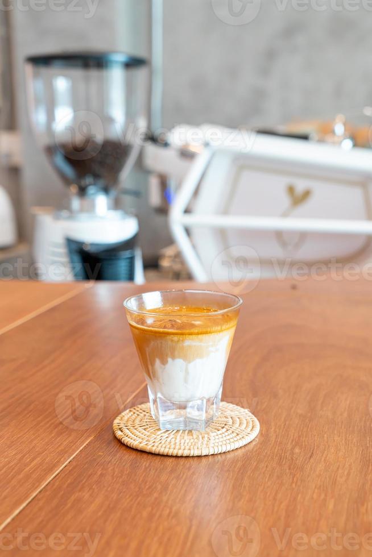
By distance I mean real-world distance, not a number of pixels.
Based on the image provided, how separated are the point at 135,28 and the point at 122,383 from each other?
2.66m

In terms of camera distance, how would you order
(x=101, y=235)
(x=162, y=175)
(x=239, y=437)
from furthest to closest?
(x=162, y=175) → (x=101, y=235) → (x=239, y=437)

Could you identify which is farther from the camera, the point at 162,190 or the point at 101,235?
the point at 162,190

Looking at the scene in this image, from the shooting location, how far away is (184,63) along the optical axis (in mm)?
2988

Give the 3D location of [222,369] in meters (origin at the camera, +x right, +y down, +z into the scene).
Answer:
(0.02, 0.06, 0.42)

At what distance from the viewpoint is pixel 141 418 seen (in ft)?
1.42

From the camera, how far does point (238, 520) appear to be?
0.31 m

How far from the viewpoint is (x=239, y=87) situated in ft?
9.83

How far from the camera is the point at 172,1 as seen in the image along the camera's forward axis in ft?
9.50

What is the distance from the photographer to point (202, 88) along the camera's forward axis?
9.88ft

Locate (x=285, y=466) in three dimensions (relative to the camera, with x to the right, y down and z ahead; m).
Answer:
(0.06, 0.11, 0.38)

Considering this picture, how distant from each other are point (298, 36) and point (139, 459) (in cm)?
286

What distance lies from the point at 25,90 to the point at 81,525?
2576 millimetres

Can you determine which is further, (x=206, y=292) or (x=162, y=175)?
(x=162, y=175)

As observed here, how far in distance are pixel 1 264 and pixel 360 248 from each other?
4.47 feet

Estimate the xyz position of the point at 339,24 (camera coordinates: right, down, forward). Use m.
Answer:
(0.68, -1.13, 2.88)

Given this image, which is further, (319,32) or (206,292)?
(319,32)

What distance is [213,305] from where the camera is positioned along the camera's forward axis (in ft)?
1.46

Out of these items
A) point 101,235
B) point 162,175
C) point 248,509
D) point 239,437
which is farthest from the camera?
point 162,175

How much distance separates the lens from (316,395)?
0.50 meters

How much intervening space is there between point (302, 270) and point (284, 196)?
0.21 metres

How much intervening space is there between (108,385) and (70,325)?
190 mm

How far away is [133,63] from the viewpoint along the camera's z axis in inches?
70.3
